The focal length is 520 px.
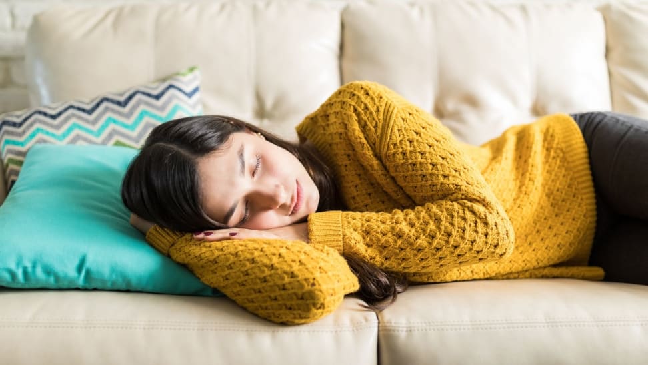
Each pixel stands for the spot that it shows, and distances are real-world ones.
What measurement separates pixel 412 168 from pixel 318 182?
21 centimetres

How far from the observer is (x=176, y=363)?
2.70ft

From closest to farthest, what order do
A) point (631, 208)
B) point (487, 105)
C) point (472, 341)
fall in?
1. point (472, 341)
2. point (631, 208)
3. point (487, 105)

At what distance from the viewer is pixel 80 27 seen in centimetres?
156

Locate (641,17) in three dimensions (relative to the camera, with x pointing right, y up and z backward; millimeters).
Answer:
(1015, 529, -1655)

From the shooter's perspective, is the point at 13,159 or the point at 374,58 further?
the point at 374,58

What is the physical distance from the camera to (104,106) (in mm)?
1380

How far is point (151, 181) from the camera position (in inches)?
38.6

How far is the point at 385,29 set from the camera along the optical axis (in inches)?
62.3

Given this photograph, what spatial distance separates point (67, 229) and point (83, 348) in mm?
270

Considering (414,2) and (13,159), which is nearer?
(13,159)

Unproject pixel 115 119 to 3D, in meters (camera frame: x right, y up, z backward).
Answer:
(-0.56, 0.17, -1.38)

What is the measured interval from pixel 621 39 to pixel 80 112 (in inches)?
64.2

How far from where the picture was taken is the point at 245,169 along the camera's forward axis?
39.0 inches

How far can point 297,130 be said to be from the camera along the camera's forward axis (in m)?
1.27

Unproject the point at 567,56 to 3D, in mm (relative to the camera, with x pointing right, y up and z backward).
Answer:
(749, 387, -1588)

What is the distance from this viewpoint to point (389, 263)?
1008 millimetres

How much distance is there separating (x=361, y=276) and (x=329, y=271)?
0.38 feet

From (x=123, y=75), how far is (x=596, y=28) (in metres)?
1.47

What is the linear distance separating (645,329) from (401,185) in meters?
0.50

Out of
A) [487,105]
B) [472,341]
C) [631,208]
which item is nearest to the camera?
[472,341]

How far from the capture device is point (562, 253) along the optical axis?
1.18 m
